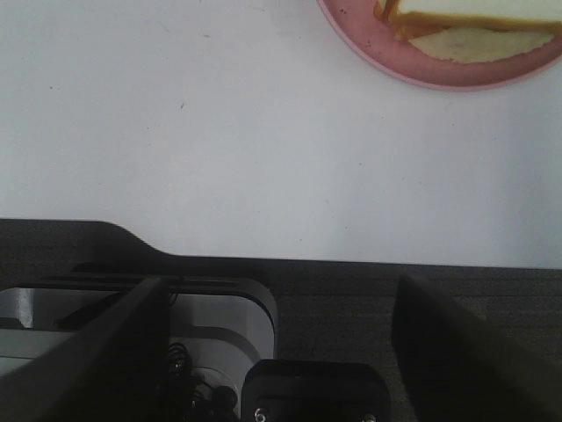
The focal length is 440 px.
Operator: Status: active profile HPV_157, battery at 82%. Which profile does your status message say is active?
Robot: The active profile is HPV_157.
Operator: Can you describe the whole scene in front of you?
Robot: A white tabletop fills most of the view, with a pink plate holding bread that looks like a sandwich at the top right. Below the table's edge is a dark floor, with a grey and black object at the lower left. Dark, blurry parts that look like your gripper show along the bottom.
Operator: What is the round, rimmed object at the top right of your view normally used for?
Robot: It is normally used for holding food while it is served or eaten.
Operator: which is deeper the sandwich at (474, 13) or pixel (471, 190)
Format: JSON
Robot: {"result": "pixel (471, 190)"}
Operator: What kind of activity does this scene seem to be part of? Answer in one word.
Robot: Serving
